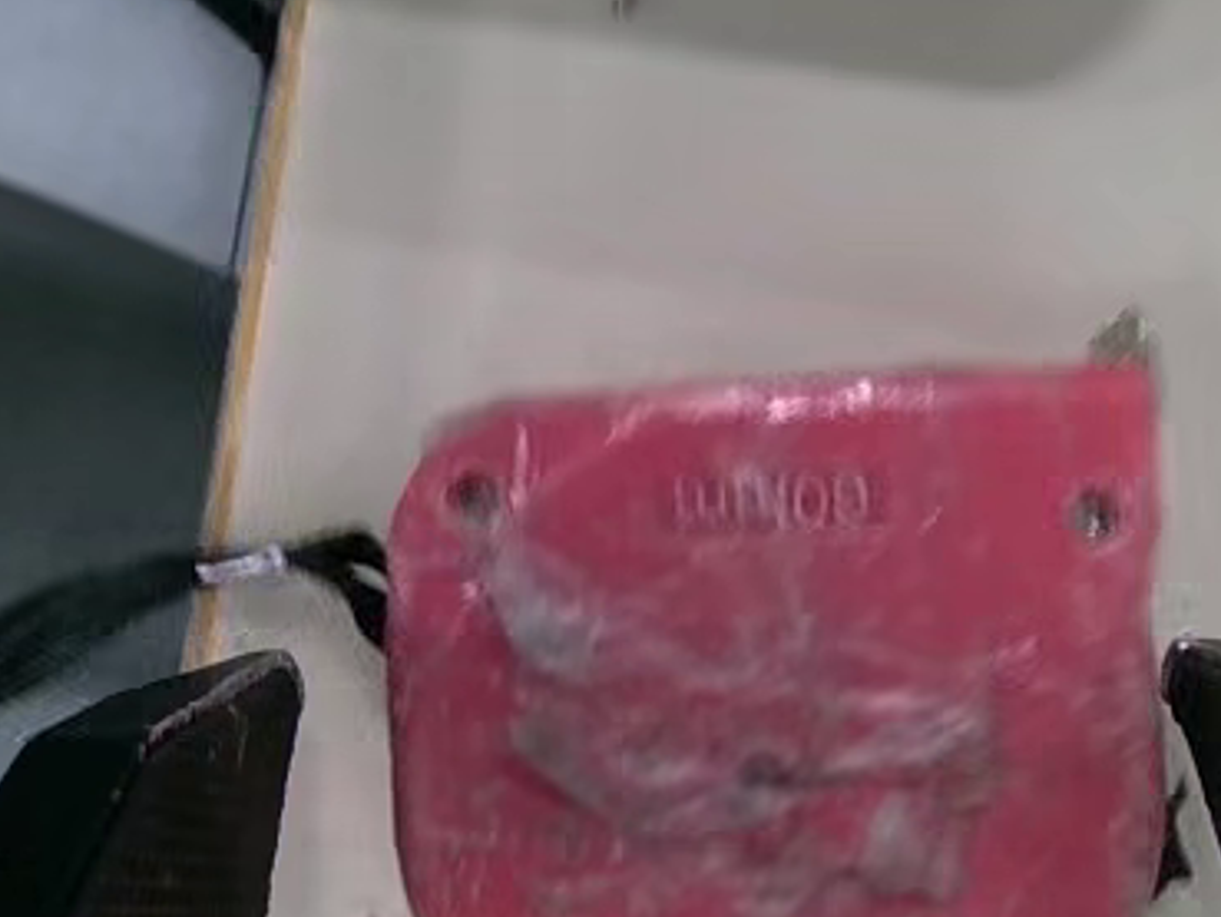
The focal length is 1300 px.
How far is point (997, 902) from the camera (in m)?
0.090
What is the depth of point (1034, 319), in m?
0.108
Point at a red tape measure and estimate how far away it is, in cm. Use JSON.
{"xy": [789, 729], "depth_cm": 8.8}
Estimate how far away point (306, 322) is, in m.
0.112
